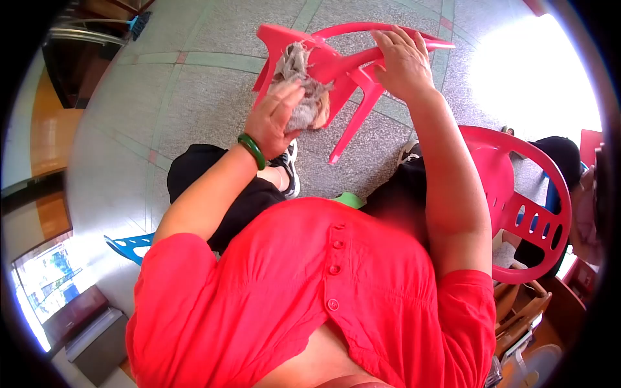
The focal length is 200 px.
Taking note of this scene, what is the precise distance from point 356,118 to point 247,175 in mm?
329

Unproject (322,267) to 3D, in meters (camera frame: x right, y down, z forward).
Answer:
(0.020, 0.079, 0.206)

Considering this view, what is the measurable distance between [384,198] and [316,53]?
32.2cm

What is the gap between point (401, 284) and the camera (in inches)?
7.16

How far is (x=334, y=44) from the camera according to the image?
63.4cm

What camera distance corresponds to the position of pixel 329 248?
230mm

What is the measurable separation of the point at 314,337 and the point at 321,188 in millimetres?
644

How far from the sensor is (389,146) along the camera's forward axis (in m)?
0.701

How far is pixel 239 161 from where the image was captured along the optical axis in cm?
32.3

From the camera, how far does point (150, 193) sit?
3.107ft

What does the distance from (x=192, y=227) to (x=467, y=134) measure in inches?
29.96

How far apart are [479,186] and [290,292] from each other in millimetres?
271

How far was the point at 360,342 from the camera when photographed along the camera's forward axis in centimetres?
14.7

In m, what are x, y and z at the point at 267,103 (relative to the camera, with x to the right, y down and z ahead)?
(-0.060, -0.148, 0.297)

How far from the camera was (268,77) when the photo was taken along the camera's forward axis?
0.343m

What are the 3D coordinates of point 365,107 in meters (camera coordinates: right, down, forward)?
(0.161, -0.229, 0.474)

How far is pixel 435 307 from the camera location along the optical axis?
149mm
